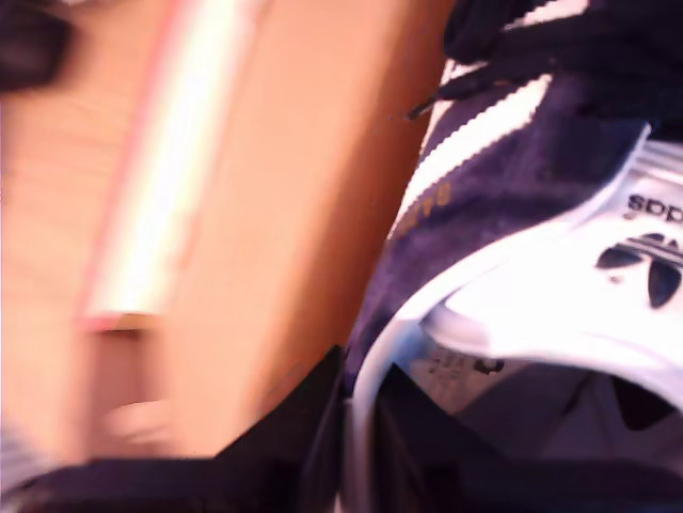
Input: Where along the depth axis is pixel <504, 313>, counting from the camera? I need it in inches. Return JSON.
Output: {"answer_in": 3.4}
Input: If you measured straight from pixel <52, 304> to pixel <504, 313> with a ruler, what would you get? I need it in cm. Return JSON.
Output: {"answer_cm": 46.5}
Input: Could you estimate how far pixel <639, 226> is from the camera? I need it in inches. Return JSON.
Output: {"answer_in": 3.0}
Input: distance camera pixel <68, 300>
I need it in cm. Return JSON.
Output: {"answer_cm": 43.2}
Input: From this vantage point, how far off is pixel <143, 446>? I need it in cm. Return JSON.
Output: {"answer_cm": 28.2}
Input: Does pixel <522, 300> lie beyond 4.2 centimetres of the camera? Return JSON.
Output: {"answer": true}
